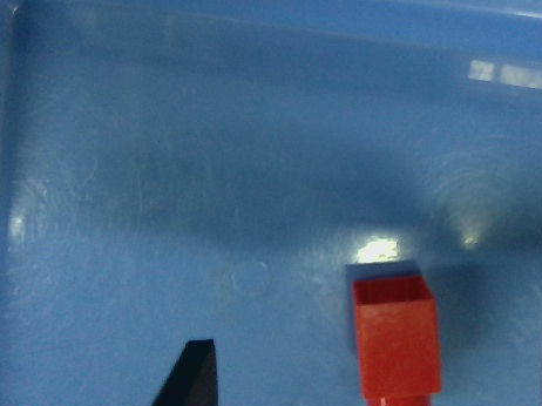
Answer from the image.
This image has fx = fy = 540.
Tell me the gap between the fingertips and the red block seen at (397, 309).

4.8 cm

